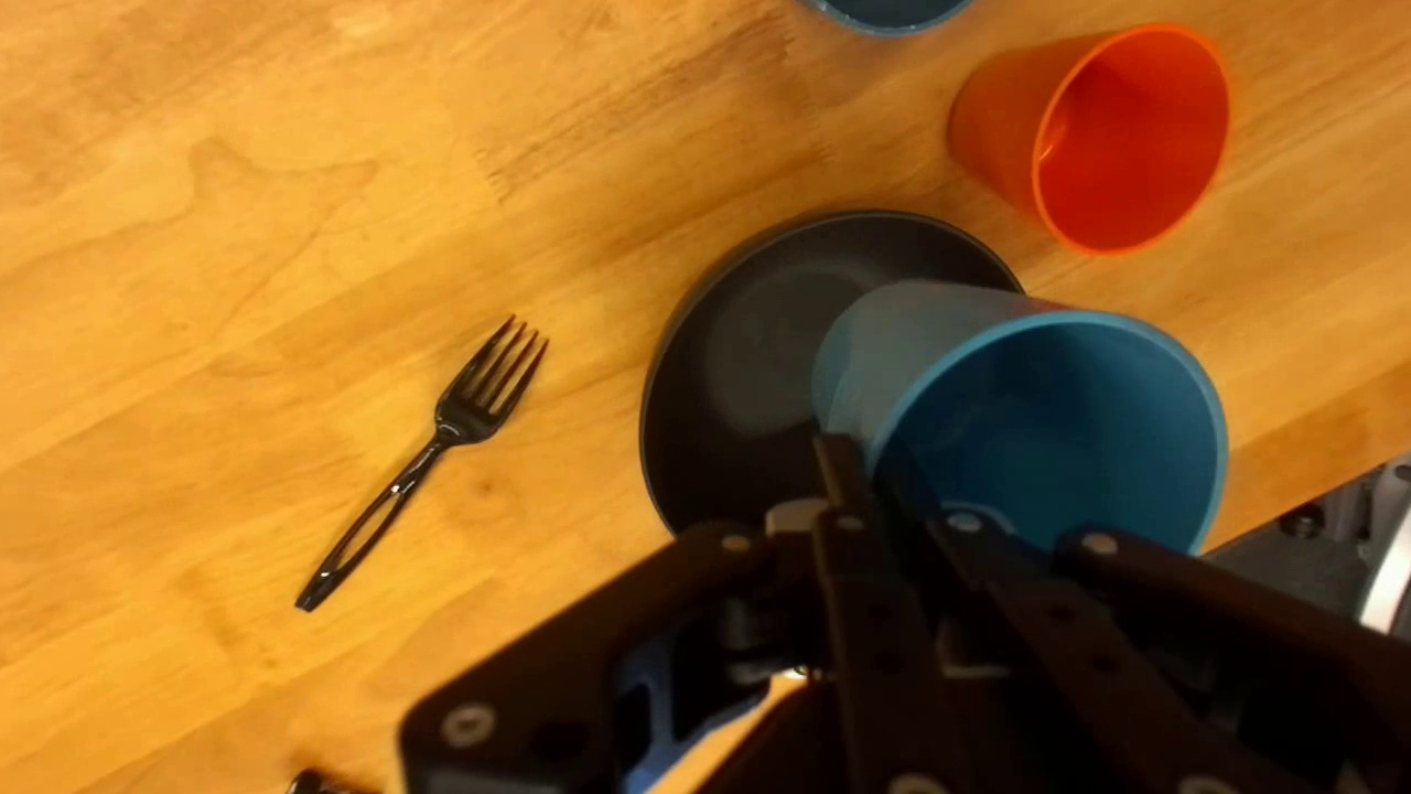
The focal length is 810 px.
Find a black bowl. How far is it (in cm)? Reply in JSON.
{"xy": [728, 363], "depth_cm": 37.2}
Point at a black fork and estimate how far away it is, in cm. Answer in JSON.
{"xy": [423, 463], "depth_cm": 36.6}
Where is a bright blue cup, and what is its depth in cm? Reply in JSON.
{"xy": [1058, 441], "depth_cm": 21.7}
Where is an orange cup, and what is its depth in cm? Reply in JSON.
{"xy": [1137, 143], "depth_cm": 32.0}
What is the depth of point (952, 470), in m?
0.24
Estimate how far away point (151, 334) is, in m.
0.33
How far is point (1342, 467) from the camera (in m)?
0.48
